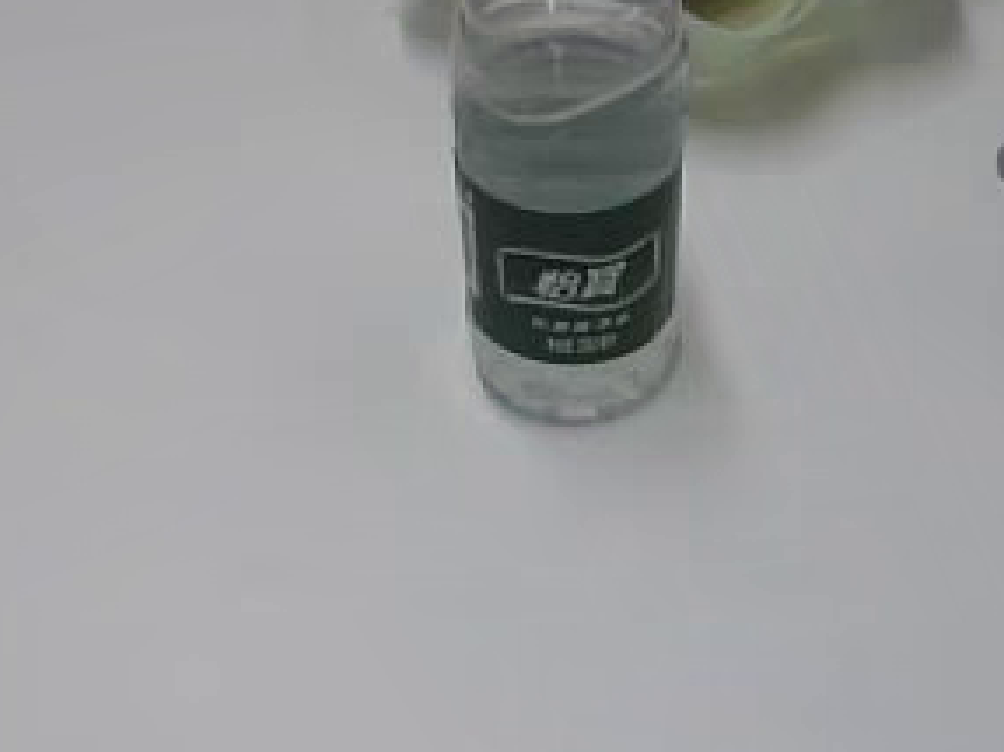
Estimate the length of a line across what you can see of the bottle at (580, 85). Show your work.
Physical size ≈ 5.5 cm
Endpoints: (456, 85), (687, 85)
Size in pixels = 687 - 456 = 231 px
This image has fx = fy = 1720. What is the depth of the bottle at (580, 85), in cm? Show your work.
Distance = focal length · physical size / size in pixels = 1720 · 5.5 / 231 = 41.0 cm
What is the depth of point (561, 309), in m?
0.446
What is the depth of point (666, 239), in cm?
44.4
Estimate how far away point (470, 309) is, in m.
0.472
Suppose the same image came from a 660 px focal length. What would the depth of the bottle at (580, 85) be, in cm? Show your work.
Distance = focal length · physical size / size in pixels = 660 · 5.5 / 231 = 15.7 cm
